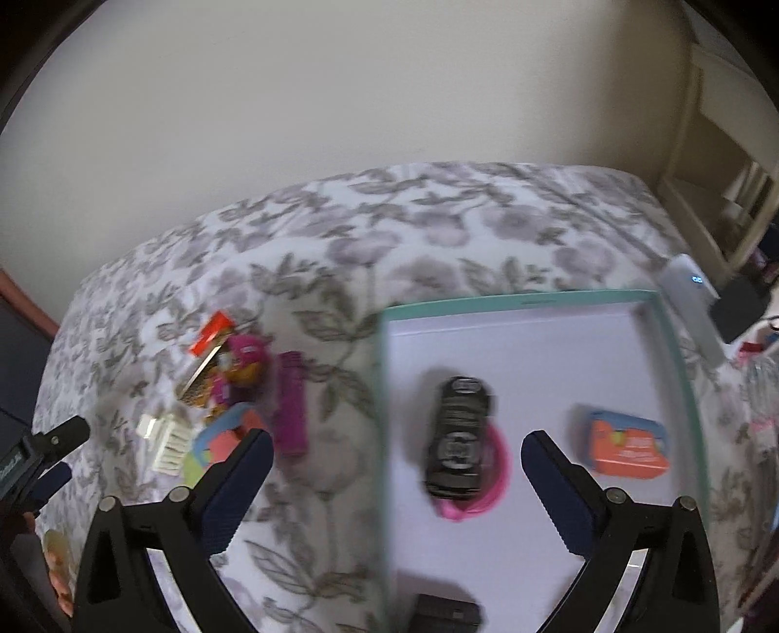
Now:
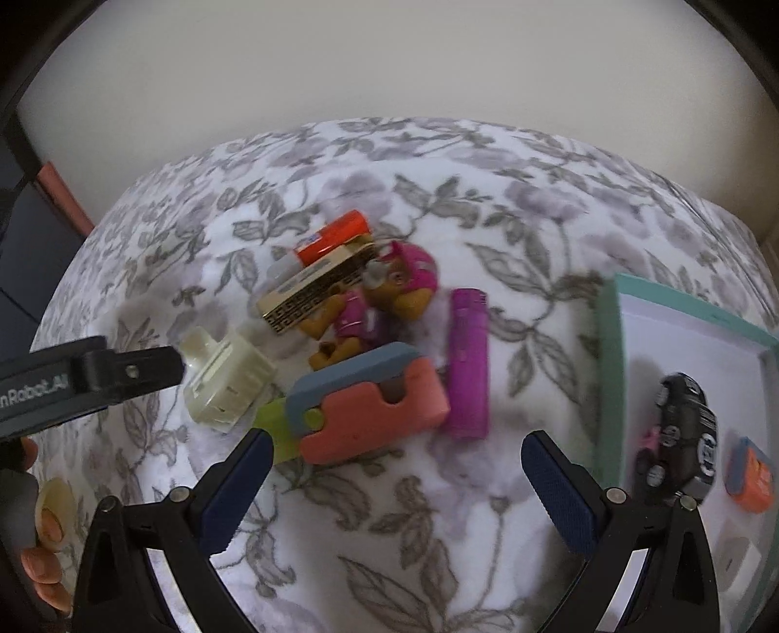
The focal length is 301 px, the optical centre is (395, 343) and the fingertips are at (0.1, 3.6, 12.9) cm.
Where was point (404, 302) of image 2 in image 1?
[242, 376]
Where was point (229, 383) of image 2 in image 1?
[167, 444]
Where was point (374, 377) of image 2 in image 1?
[230, 426]
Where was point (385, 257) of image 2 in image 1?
[228, 349]
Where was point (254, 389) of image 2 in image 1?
[185, 445]
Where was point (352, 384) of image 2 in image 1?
[221, 433]
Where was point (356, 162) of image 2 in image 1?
[228, 256]
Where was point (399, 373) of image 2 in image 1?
[242, 421]
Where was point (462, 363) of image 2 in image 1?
[284, 406]
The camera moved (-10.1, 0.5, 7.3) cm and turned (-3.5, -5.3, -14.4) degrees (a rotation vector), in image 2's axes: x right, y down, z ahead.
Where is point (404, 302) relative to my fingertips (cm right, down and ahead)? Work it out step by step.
Match in image 1: (242, 376)
Lens distortion: too large to triangulate
Depth ≈ 14.3 cm
Right of the camera = (x - centre x) × depth / focal length = (404 - 395) × 14.3 / 301 = 0.4 cm
Down from the camera = (y - centre y) × depth / focal length = (302 - 343) × 14.3 / 301 = -1.9 cm
From the fingertips = (right, down, depth) - fingertips = (0.4, -1.9, 14.3) - (0.1, 3.6, 12.9) = (0.3, -5.5, 1.4) cm
Is that point where the fingertips would close? no
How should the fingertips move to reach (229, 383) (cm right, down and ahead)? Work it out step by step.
Match in image 1: (167, 444)
Lens distortion: too large to triangulate
Depth ≈ 13.2 cm
Right of the camera ≈ -8.2 cm
Down from the camera ≈ 2.0 cm
From the fingertips = (right, down, depth) - fingertips = (-8.2, 2.0, 13.2) - (0.1, 3.6, 12.9) = (-8.3, -1.6, 0.3) cm
Is that point where the fingertips would close? no
